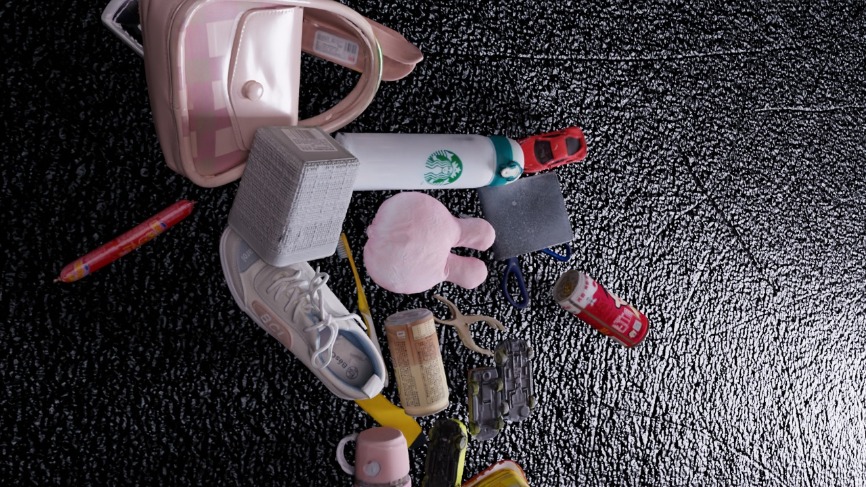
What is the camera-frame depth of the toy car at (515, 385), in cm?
79.6
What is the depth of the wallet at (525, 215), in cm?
79.9
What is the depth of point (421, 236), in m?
0.710
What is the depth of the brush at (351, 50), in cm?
69.2
